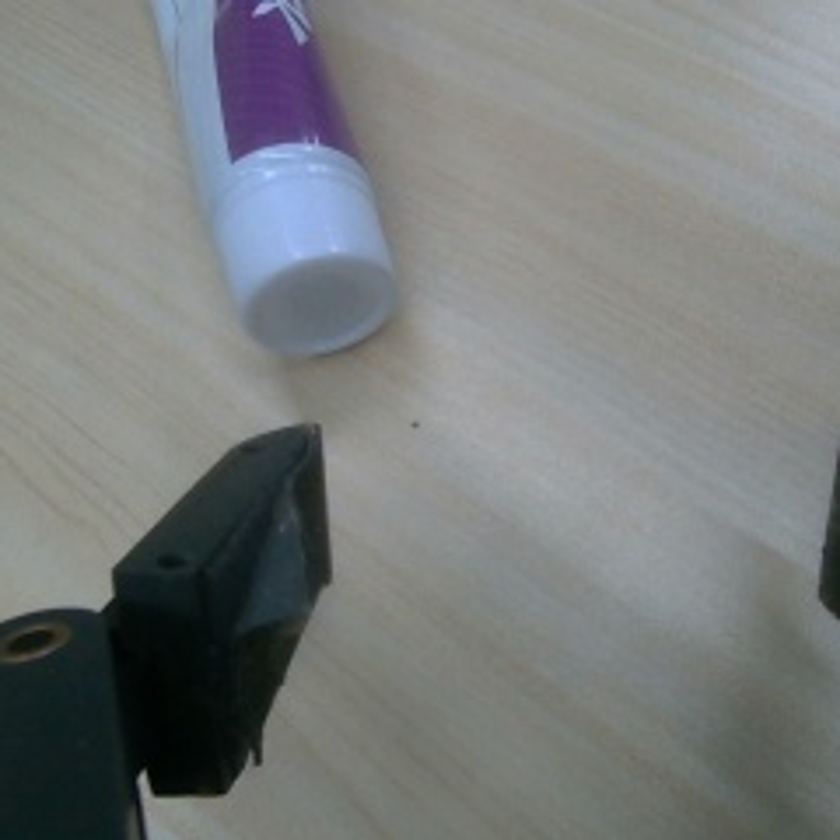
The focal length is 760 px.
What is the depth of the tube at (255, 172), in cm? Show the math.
Actual size ≈ 2.7 cm
Edges: (197, 188), (353, 146)
Size in the image = √((353 - 197)² + (188 - 146)²) = 162 px
Distance = focal length · actual size / size in the image = 760 · 2.7 / 162 = 12.7 cm
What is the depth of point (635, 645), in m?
0.12
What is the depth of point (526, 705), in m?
0.12
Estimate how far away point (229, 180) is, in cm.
12.2
